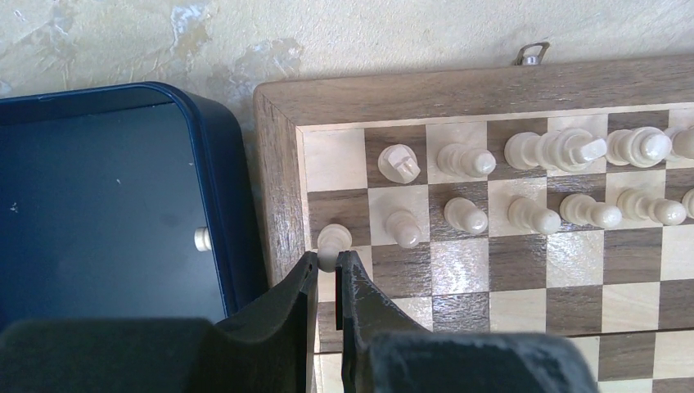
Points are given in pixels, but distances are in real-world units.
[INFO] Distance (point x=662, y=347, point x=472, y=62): 18.9 cm
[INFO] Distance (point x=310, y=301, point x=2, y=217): 22.0 cm
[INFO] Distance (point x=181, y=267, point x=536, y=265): 20.1 cm
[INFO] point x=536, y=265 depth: 18.5 cm
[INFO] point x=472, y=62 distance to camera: 19.4 cm
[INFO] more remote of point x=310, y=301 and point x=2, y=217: Point x=2, y=217
